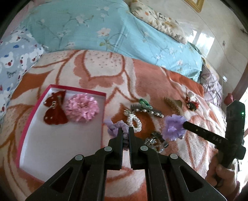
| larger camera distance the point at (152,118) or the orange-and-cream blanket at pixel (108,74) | the orange-and-cream blanket at pixel (108,74) |
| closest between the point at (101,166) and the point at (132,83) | the point at (101,166) |
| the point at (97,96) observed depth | 30.6 cm |
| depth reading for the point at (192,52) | 58.6 cm |
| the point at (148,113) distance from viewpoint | 35.9 cm |
